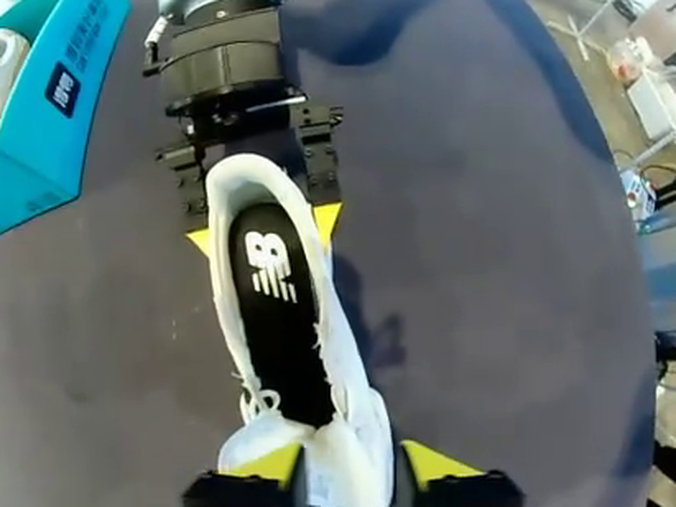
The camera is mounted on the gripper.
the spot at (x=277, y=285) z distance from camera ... 10.1 inches
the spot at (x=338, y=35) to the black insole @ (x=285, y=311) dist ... 12.8 inches
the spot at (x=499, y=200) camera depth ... 12.5 inches
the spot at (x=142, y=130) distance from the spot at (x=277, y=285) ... 9.6 inches
